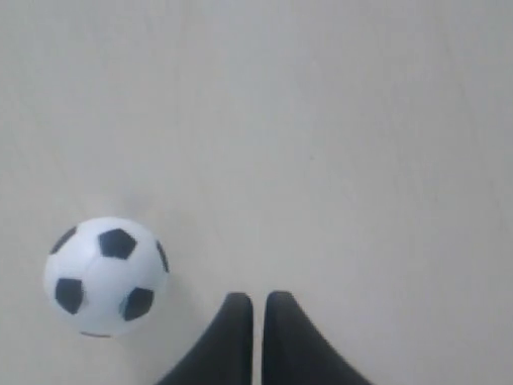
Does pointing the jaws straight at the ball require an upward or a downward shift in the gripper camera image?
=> Up
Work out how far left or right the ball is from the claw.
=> Left by 0.043 meters
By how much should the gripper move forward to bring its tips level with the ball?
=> 0.019 meters
